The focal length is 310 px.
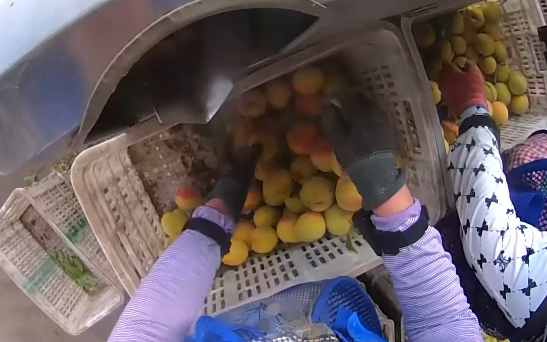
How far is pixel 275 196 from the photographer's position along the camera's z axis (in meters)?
0.629

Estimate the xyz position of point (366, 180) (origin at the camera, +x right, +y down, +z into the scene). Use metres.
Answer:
(0.103, 0.010, 0.328)

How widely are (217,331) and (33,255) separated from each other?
3.768 feet

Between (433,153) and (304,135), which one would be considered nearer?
(433,153)

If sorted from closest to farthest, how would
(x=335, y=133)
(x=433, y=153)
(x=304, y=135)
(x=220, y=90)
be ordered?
(x=220, y=90) → (x=335, y=133) → (x=433, y=153) → (x=304, y=135)

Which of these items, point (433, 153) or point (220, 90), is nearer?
point (220, 90)

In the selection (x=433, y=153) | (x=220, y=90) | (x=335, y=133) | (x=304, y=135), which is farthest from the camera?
(x=304, y=135)

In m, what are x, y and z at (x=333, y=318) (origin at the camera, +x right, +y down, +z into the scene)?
(0.082, 0.186, 0.359)

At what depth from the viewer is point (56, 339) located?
1239mm

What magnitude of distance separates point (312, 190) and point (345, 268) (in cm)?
16.0

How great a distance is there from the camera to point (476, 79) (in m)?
0.428

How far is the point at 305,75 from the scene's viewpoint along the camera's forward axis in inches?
22.85

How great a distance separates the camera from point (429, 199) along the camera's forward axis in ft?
1.639

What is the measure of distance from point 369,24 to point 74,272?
139.1 centimetres

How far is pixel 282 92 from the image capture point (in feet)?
1.999

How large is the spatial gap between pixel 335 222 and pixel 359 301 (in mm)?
186

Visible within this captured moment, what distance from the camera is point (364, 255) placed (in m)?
0.487

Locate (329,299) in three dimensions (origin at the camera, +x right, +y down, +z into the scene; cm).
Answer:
(7.9, 16.9, 38.4)

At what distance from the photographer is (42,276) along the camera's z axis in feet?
3.124

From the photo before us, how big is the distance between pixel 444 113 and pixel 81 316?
55.25 inches

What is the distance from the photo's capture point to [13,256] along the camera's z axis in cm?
86.7

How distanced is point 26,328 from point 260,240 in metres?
1.805

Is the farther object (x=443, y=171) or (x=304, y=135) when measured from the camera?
(x=304, y=135)
